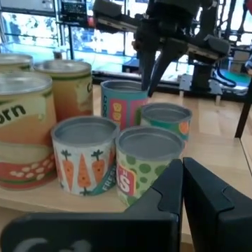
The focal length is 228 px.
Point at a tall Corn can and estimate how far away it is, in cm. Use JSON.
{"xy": [8, 129], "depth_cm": 19.4}
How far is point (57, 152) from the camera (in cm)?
20.9
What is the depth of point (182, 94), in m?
0.665
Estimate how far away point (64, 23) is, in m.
3.505
